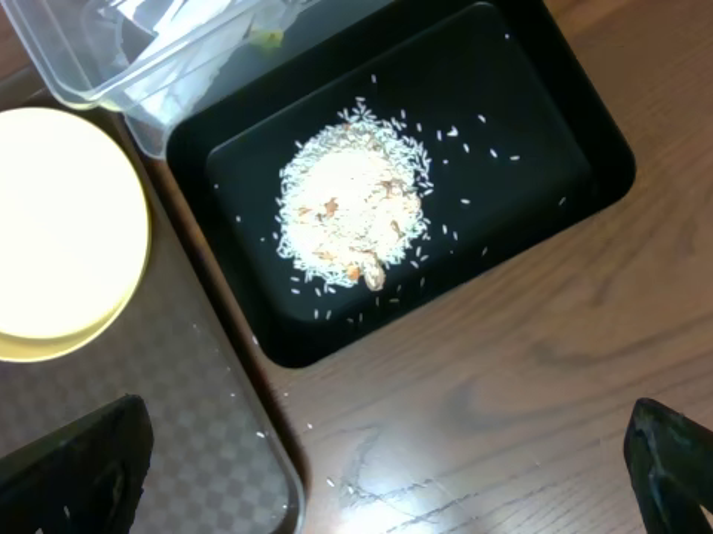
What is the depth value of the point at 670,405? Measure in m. Estimated at 0.321 m.
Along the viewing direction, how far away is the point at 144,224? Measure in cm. Estimated at 36.0 cm.
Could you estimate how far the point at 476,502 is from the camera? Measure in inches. Somewhere near 13.2 in.
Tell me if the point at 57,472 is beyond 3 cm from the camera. yes
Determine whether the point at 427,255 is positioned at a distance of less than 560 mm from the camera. yes
